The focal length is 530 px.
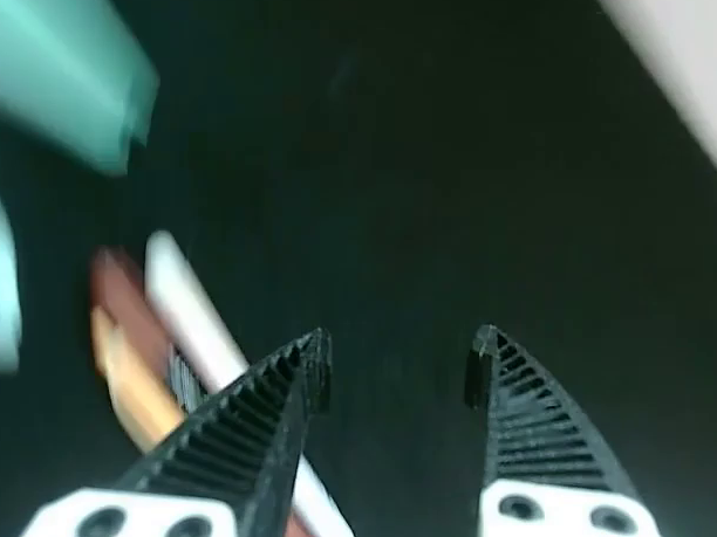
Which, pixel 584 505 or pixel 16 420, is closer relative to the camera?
pixel 584 505

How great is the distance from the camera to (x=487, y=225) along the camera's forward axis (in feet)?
0.97

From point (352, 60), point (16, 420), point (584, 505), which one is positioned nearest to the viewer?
point (584, 505)

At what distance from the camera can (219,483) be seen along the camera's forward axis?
3.34 inches

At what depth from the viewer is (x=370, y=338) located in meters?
0.26

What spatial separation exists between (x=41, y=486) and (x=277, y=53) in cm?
21.9

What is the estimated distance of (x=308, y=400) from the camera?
0.398ft

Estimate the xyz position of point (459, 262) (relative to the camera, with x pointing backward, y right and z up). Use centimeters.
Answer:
(-28.3, 5.4, 0.3)

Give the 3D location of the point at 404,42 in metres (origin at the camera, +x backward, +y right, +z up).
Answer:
(-0.301, 0.026, 0.129)

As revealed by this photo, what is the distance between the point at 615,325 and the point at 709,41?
0.730ft

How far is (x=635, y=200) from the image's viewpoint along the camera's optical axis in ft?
1.11

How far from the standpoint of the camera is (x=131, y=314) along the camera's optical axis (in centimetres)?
22.1

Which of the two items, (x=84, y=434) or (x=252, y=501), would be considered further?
(x=84, y=434)

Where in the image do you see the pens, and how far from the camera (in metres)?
(183, 346), 0.225 metres

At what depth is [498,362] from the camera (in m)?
0.12

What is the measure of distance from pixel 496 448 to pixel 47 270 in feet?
0.64

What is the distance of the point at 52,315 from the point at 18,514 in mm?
74

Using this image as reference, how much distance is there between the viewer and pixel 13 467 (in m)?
0.20
